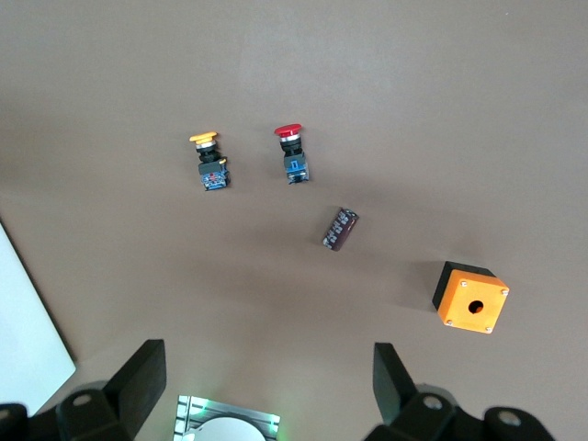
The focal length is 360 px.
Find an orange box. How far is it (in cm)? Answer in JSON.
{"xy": [471, 298], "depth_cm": 50.0}
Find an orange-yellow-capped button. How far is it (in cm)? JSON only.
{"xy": [209, 161], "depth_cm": 50.7}
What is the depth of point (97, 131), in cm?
53.2
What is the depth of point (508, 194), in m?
0.52
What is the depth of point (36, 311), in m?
0.61
